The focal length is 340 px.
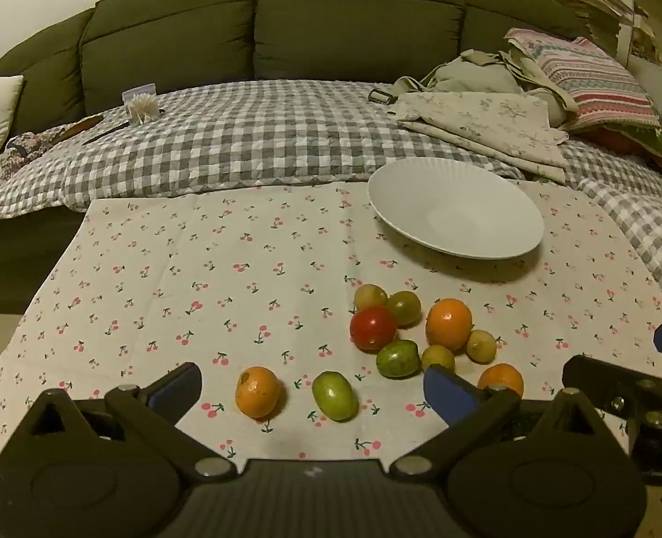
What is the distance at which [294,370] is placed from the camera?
0.25 metres

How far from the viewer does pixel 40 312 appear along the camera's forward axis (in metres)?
0.29

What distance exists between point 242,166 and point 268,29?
0.62 metres

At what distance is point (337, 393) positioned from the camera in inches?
8.51

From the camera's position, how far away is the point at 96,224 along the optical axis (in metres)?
0.41

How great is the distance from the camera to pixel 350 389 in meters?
0.22

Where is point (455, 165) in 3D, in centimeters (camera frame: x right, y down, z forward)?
(17.3, -14.5, 44.0)

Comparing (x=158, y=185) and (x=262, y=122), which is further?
(x=262, y=122)

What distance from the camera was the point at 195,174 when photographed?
44.3 cm

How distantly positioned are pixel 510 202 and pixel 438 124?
0.17 m

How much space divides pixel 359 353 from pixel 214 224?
246 mm

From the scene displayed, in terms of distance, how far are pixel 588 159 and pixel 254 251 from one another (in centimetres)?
62.7

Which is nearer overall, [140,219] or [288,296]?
[288,296]

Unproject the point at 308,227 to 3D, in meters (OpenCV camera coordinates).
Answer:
(-0.026, -0.047, 0.388)

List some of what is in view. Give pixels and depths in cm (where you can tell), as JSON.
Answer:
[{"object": "white plate", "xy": [454, 207], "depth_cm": 41.7}, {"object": "cherry-print cloth", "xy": [179, 276], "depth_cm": 33.4}, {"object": "red tomato", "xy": [373, 327], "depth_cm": 25.5}, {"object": "checked blanket", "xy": [248, 138], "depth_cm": 45.9}, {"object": "green sofa", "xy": [262, 37], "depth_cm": 78.2}, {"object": "striped pillow", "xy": [592, 79]}]

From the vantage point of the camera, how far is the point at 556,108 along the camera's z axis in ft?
1.72

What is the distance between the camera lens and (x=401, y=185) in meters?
0.42

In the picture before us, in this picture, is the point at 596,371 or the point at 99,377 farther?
the point at 99,377
